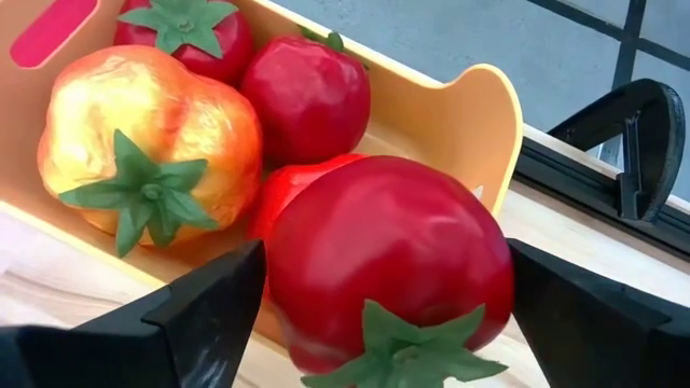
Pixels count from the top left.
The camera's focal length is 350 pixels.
Measure how far the red tomato near (389, 259) is from the gripper's fingertips.
Options: 5.6 centimeters | 2.8 centimeters

2.8 centimeters

